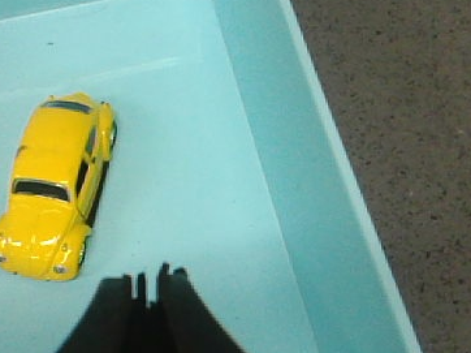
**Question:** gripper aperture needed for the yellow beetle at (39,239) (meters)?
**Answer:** 0.046 meters

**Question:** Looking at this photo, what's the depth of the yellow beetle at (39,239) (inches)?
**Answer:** 12.2 inches

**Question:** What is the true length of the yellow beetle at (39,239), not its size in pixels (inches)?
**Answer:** 3.9 inches

